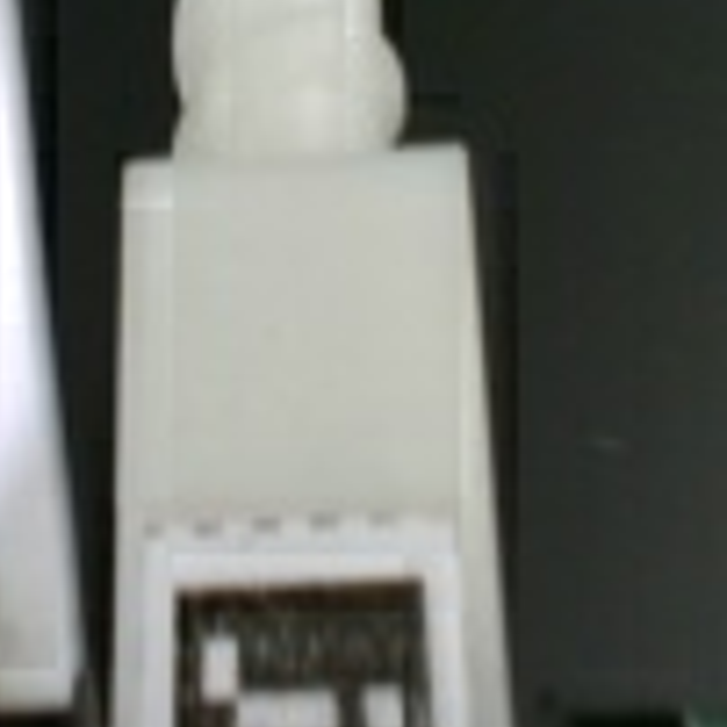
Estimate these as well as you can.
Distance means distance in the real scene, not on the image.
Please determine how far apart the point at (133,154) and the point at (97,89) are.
From the point at (133,154) to the point at (97,89) it is 1.2 cm.
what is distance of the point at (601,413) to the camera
The point at (601,413) appears at a camera distance of 21.2 cm.
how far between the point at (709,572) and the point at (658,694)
The distance separating the point at (709,572) and the point at (658,694) is roughly 1.6 cm.
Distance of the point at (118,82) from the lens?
The point at (118,82) is at a depth of 22.8 cm.
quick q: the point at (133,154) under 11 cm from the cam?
No.
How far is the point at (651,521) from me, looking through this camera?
The range from the camera to the point at (651,521) is 20.7 cm.
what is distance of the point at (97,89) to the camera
The distance from the camera to the point at (97,89) is 22.7 cm.
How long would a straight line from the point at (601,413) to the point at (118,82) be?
The point at (118,82) lies at a distance from the point at (601,413) of about 10.1 cm.
